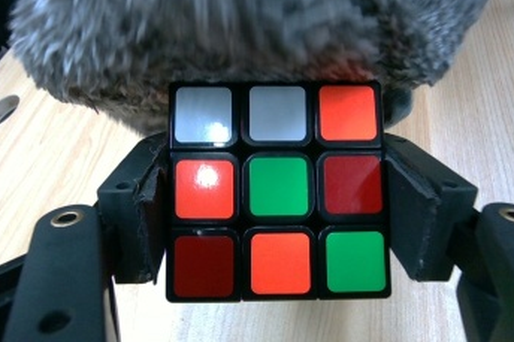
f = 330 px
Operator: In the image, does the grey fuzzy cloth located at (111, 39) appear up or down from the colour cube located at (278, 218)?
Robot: up
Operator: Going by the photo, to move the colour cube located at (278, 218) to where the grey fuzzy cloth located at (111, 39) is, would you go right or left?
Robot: left
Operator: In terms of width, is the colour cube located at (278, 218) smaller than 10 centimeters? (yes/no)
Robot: yes
